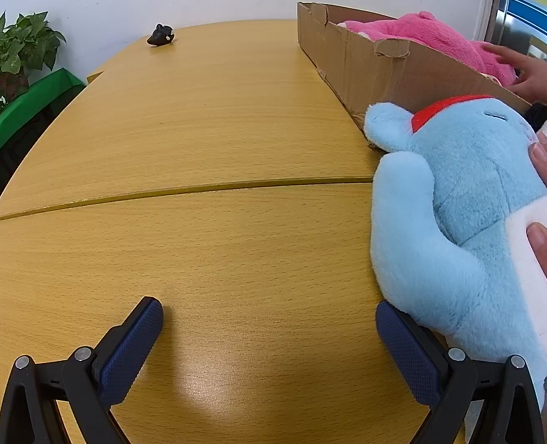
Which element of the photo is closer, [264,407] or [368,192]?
[264,407]

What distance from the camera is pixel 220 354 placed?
10.8 centimetres

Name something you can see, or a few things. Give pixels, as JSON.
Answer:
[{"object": "blue plush", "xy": [460, 209]}]

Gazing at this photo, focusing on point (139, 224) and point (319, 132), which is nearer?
point (139, 224)

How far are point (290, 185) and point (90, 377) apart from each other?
15.5 cm

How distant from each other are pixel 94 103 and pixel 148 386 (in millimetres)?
376

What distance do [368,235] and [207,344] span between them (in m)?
0.110

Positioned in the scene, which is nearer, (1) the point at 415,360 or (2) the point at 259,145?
(1) the point at 415,360

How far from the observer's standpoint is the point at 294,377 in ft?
0.335

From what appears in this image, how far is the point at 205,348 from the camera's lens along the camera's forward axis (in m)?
0.110

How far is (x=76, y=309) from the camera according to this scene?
4.52 inches

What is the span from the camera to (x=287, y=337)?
11.4 cm

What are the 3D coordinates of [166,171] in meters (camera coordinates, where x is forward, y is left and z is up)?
(0.183, 0.082, 0.039)

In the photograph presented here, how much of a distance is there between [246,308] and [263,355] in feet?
0.083

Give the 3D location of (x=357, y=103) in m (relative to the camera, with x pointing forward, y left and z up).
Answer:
(0.203, -0.074, 0.105)

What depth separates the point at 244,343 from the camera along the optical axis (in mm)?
112

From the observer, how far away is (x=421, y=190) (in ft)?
0.308

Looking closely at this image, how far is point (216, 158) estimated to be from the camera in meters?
0.191
